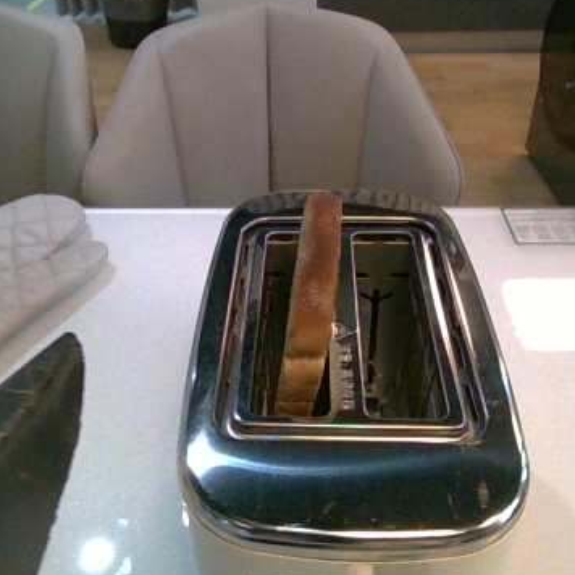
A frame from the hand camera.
what's the in-plane offset to the toaster at pixel <352, 469> from the tool tip's line
Right: 22 millimeters, then down: 153 millimeters.
Estimate the distance from the fingertips to the bread at pixel <312, 307>.
Approximately 198 millimeters.
How deep is the toaster at pixel <352, 469> relative to the fingertips, in the gripper's pointing direction?
Approximately 101 millimeters.
